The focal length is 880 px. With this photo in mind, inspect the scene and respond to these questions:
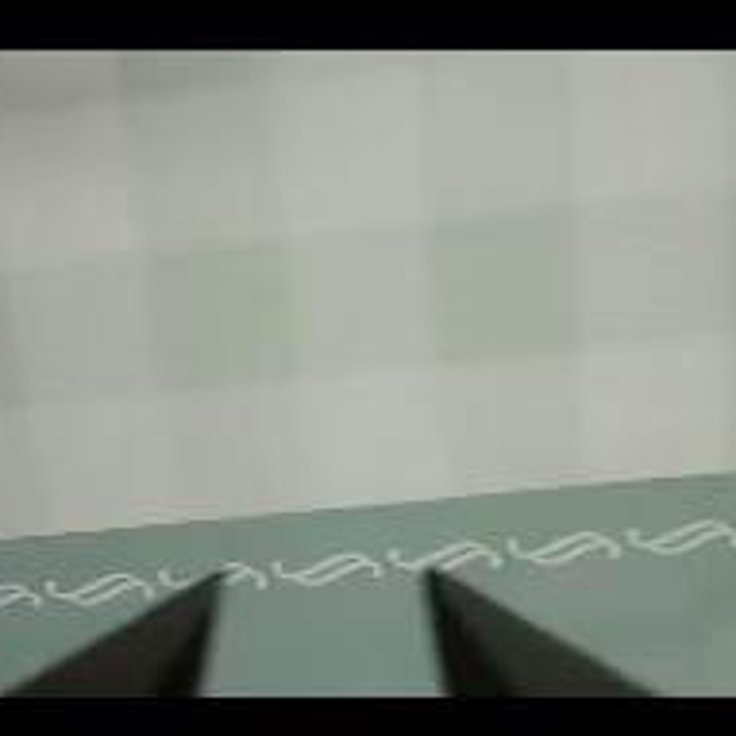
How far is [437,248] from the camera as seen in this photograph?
248mm

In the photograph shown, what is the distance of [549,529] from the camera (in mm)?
264

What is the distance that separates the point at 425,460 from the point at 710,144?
0.114 m

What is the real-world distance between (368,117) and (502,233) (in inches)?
1.89

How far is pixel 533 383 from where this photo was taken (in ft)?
0.840

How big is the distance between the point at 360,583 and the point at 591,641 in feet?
0.240

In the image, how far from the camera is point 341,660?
0.271 metres

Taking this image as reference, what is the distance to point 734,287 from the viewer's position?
0.825 feet

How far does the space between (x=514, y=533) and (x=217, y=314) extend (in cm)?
10.9

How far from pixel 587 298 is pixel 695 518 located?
7.4 centimetres

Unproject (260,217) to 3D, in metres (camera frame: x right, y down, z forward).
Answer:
(-0.030, -0.041, 0.246)

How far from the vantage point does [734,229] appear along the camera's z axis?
24.8cm

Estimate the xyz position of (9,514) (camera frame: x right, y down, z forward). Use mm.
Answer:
(-109, 44, 260)

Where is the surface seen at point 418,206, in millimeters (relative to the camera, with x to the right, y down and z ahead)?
(14, -44, 246)

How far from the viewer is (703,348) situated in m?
0.255

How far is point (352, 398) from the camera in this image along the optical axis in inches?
10.08

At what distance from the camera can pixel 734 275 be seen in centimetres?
25.1

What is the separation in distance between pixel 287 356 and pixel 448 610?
0.103m
